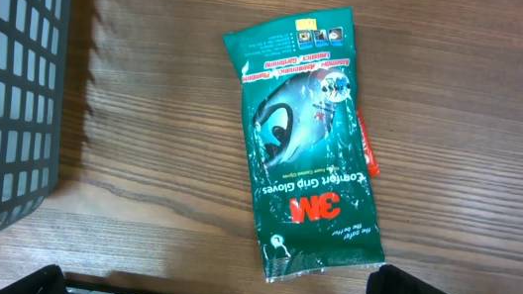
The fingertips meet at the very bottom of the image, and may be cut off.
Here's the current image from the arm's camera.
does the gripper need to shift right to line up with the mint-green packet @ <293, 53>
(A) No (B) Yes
B
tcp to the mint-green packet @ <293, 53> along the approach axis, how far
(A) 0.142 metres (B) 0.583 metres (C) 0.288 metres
C
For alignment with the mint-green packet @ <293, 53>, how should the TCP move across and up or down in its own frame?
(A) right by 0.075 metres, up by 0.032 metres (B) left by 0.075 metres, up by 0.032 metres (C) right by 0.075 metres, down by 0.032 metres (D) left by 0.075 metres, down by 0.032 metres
A
